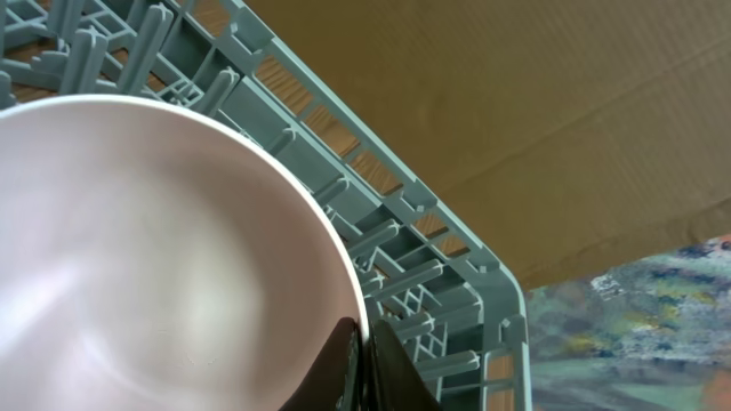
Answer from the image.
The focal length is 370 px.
The surface at 216,323 has a depth from the camera of 14.4 cm.
Looking through the camera, the surface at 599,219 is about 46.1 cm away.
The camera's distance to the surface at 31,368 comes out to 11.5 cm.
The z-distance from the camera to the surface at 224,240 is 13.7 cm.
